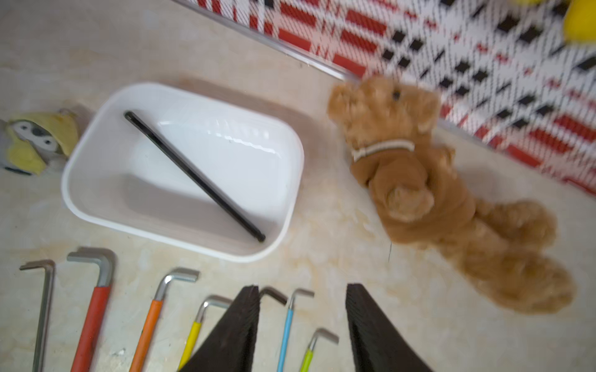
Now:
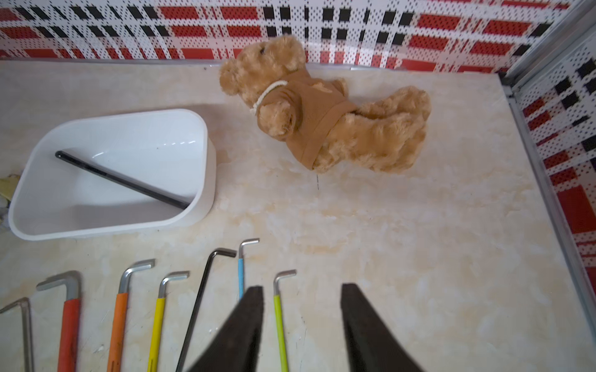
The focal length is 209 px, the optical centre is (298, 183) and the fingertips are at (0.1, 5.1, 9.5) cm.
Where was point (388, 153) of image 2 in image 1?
[520, 297]
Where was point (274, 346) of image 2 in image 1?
out of view
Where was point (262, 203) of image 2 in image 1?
[327, 253]
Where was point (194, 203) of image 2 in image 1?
[273, 247]
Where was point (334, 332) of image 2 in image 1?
out of view
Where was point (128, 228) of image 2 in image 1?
[188, 245]
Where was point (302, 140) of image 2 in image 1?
[415, 225]
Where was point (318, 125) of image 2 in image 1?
[441, 219]
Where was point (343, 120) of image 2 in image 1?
[472, 227]
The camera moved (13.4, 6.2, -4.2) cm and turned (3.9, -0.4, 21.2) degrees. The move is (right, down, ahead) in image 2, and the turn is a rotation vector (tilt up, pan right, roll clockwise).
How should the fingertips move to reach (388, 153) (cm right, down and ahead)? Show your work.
Match in image 1: (520, 297)
Lens distortion: small
Corrected for the turn = (520, 297) rotated by (-3.9, 0.4, -21.2) degrees = (559, 224)
Parallax in x = 559 - 388 = 171 px
Pixels from centre = 559 - 298 = 261 px
Depth = (focal length * move right - pixels from centre * move ahead) / parallax = (209 * 13.4 - 261 * (-4.2)) / 171 = (2800.6 - (-1096.2)) / 171 = 3896.8 / 171 = 22.8 cm
Right of the camera ~ 9.8 cm
Down from the camera ~ -3.1 cm
Offset = (right, down, depth) - fingertips = (9.8, -3.1, 22.8) - (0.1, 5.1, 9.5) = (9.7, -8.2, 13.3) cm
Between the fingers? no
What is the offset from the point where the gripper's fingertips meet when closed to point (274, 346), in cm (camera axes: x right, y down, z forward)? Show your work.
Match in image 1: out of view, so can't triangulate
Depth ~ 26.4 cm
Right of the camera ~ -3.1 cm
Down from the camera ~ 19.2 cm
Offset = (right, down, depth) - fingertips = (-3.1, 19.2, 26.4) - (0.1, 5.1, 9.5) = (-3.2, 14.1, 16.9) cm
Between the fingers? no
